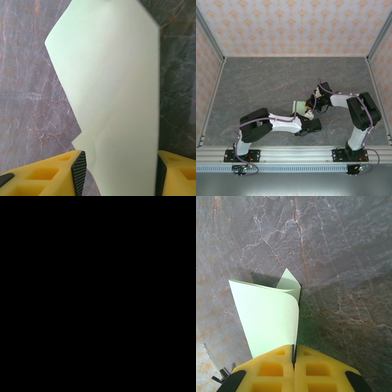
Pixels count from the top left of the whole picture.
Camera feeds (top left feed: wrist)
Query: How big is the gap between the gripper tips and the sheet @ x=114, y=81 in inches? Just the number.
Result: 1.9
